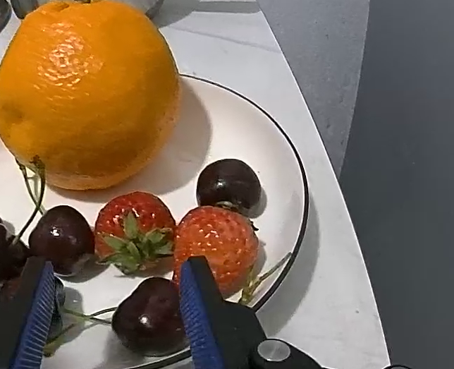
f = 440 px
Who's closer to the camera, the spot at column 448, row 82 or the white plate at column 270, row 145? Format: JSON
{"value": "white plate at column 270, row 145"}
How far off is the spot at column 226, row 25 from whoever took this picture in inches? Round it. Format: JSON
{"value_in": 15}
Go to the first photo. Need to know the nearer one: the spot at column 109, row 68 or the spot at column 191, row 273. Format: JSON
{"value": "spot at column 191, row 273"}
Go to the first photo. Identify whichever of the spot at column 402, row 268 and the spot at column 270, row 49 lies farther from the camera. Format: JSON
{"value": "spot at column 402, row 268"}
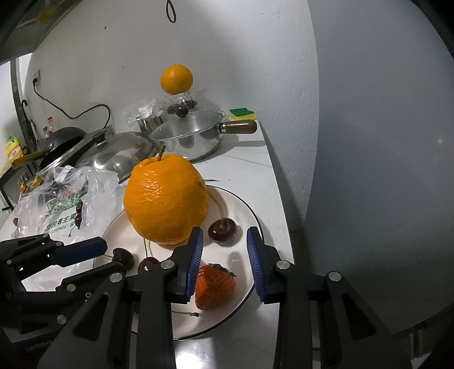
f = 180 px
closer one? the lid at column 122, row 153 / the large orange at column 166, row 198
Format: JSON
{"value": "large orange"}
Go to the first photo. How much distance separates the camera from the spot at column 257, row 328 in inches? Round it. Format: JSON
{"value_in": 4}
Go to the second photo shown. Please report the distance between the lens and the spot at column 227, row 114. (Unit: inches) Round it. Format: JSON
{"value_in": 23}
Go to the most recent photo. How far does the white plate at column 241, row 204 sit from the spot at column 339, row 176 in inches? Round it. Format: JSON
{"value_in": 10}
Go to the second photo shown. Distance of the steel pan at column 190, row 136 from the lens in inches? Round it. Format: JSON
{"value_in": 12}
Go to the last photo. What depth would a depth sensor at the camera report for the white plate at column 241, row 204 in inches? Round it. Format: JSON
{"value_in": 7}
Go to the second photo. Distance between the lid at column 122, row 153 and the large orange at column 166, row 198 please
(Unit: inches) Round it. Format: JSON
{"value_in": 13}
